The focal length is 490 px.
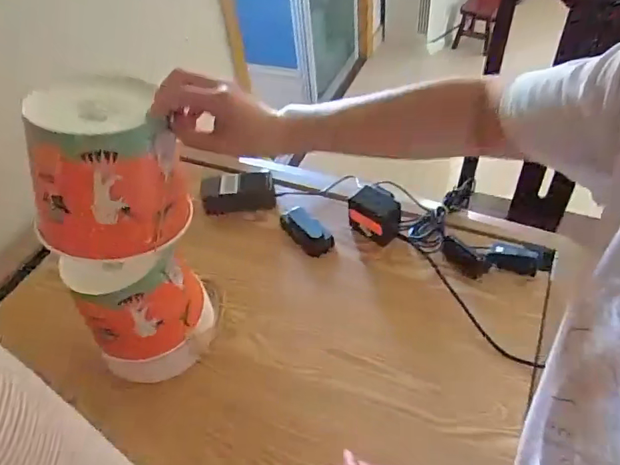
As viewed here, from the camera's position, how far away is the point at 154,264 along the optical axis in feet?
1.86

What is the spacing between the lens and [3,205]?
2.655 feet

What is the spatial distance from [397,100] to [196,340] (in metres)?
0.43

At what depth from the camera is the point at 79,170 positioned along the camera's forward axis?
432 millimetres

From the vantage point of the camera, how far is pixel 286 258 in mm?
810

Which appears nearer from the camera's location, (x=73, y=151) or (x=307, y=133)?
(x=73, y=151)

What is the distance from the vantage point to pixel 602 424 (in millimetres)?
311

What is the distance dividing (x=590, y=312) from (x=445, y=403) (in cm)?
31.9

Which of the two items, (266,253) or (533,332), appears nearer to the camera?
(533,332)

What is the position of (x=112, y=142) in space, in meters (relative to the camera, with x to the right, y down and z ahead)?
(-0.174, -0.079, 0.428)

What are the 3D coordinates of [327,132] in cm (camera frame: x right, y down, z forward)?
(1.8, -10.2, 49.8)

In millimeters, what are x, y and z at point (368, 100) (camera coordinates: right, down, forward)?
(59, -132, 487)

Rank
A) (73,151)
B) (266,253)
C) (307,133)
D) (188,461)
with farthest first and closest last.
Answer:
1. (266,253)
2. (188,461)
3. (307,133)
4. (73,151)

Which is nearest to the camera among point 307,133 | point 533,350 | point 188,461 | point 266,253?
point 307,133

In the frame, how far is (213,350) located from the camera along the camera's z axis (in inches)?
26.91

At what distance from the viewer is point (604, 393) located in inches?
12.44

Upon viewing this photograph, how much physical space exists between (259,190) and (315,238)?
167 millimetres

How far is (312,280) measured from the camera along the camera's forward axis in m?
0.78

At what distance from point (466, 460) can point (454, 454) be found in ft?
0.05

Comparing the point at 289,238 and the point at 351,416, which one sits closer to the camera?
the point at 351,416

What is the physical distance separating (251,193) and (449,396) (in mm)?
493

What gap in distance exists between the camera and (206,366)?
2.181ft

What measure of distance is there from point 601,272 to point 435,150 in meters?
0.20
